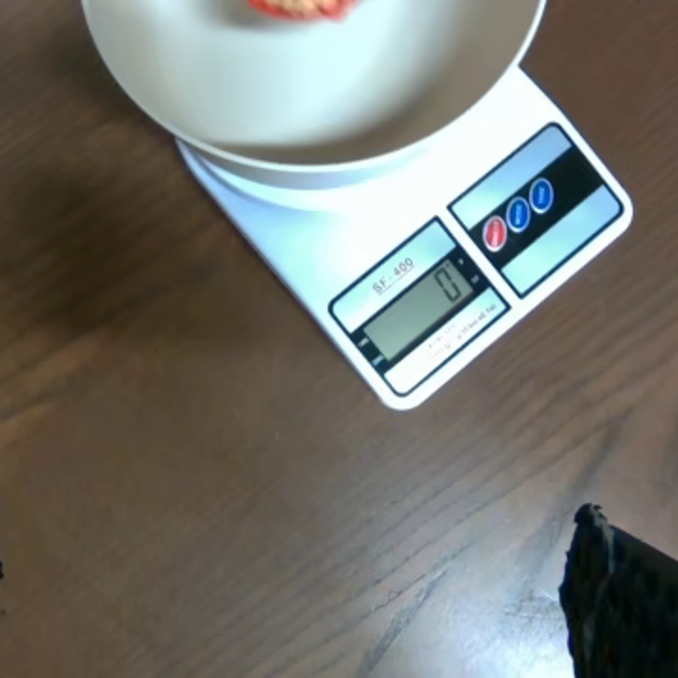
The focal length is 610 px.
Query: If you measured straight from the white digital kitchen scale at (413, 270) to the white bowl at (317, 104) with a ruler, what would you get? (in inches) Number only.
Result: 3.4
